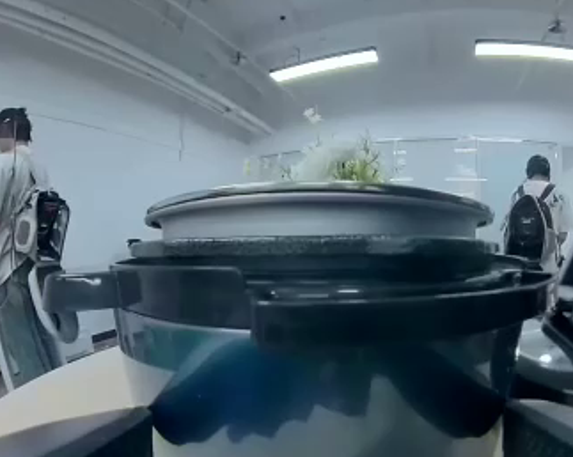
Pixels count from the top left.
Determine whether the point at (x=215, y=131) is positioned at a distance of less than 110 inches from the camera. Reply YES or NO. NO
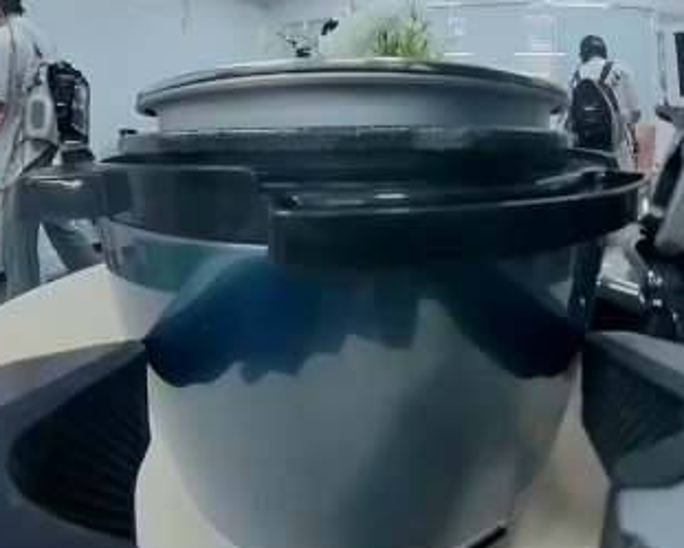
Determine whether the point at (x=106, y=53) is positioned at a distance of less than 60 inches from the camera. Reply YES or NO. NO
